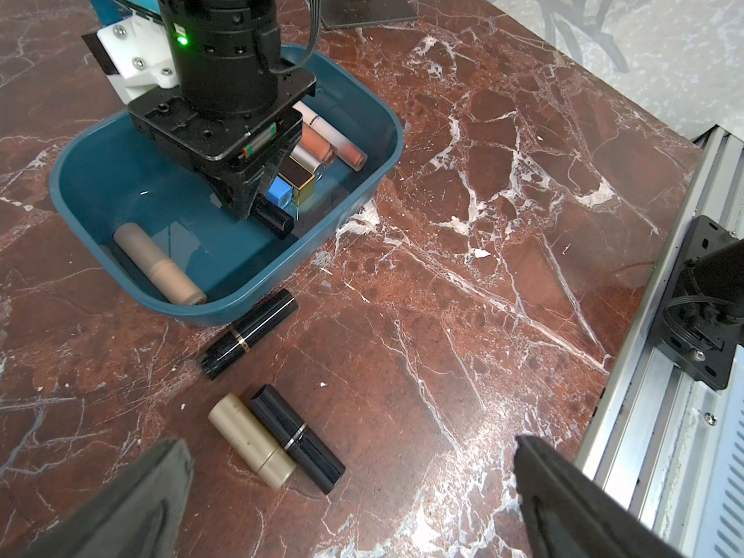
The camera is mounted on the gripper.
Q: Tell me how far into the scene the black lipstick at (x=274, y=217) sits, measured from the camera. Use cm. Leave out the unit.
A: 28.5
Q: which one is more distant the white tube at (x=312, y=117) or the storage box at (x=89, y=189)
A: white tube
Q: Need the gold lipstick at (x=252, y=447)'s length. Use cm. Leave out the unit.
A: 6.4
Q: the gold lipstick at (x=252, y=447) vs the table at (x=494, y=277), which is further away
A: table
